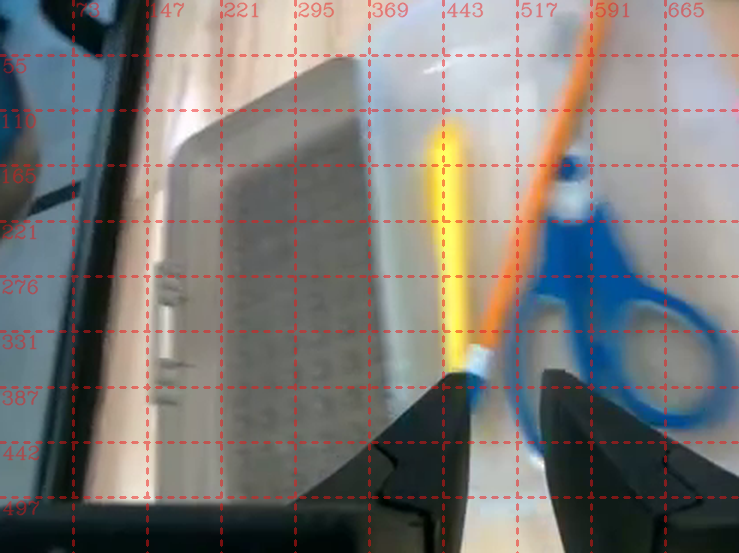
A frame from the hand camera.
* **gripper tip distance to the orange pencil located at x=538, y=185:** 13.4 centimetres
